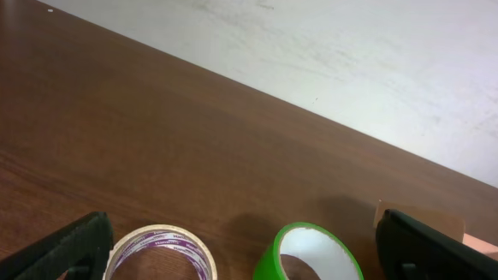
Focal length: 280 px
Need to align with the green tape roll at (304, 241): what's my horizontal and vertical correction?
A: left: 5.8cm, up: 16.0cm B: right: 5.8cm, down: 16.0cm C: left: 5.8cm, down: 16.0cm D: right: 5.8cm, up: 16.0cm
B: right: 5.8cm, down: 16.0cm
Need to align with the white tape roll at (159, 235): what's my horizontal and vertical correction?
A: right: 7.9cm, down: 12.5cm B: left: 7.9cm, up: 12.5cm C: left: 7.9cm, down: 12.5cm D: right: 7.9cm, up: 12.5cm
C: left: 7.9cm, down: 12.5cm
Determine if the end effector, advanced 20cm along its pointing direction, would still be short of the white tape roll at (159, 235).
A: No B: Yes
A: No
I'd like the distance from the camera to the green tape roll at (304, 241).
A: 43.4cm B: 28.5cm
B: 28.5cm
